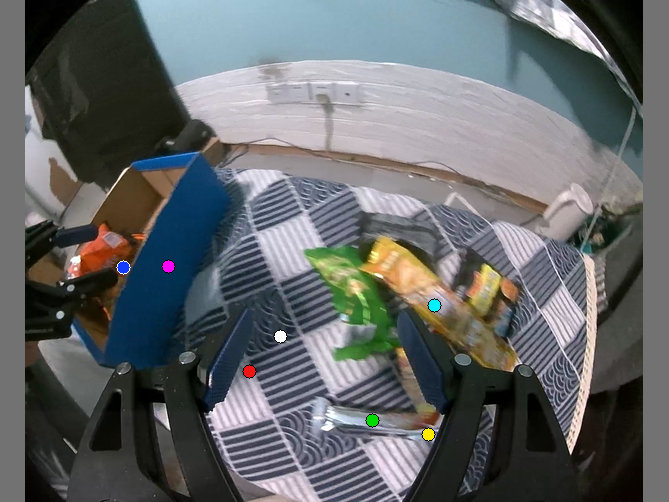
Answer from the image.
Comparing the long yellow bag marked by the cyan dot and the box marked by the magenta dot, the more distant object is the box.
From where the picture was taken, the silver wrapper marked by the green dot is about eight inches away.
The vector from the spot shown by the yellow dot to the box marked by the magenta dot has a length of fourteen inches.
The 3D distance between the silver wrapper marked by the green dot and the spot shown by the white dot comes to six inches.
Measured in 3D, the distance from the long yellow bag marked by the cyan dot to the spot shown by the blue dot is eighteen inches.
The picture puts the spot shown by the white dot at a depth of ten inches.
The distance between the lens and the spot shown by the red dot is ten inches.
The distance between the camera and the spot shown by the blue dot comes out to twelve inches.
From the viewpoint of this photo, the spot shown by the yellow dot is seven inches away.
